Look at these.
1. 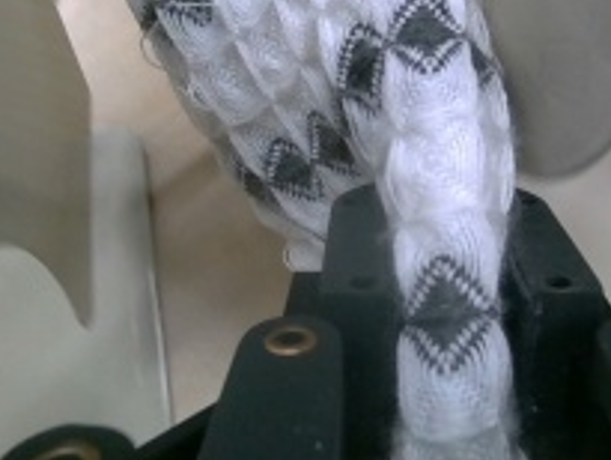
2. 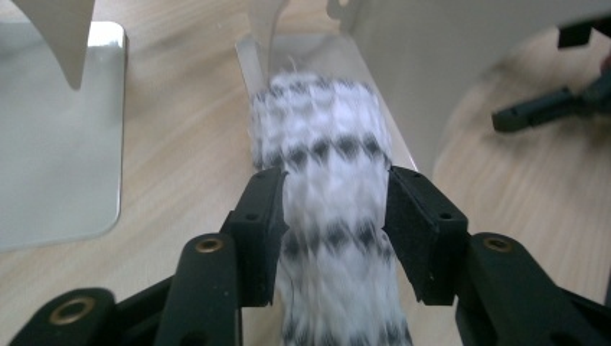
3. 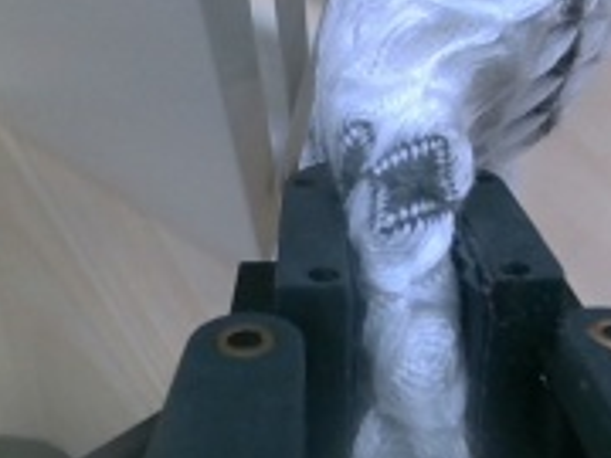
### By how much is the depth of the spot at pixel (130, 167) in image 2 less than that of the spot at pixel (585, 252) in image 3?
4.2 cm

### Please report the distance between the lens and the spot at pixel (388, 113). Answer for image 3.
8.2 cm

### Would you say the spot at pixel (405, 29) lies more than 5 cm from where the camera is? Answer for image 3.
Yes

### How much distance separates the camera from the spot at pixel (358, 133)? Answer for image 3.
8.3 cm

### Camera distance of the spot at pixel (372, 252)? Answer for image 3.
8.2 cm

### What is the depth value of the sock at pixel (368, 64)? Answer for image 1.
8.4 cm

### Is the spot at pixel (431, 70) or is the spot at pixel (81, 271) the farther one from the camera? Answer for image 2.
The spot at pixel (431, 70)

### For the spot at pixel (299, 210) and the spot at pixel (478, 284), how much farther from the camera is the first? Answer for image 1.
3.1 cm

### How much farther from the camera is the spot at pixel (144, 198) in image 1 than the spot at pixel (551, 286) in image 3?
12.0 cm

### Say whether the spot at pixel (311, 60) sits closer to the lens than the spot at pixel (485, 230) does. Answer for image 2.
No

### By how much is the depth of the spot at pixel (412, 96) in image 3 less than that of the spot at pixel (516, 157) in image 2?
12.5 cm

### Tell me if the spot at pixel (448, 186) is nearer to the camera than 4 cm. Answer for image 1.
No

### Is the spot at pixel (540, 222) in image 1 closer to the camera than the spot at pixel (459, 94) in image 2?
Yes

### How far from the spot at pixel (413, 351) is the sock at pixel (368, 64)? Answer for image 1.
3.7 cm

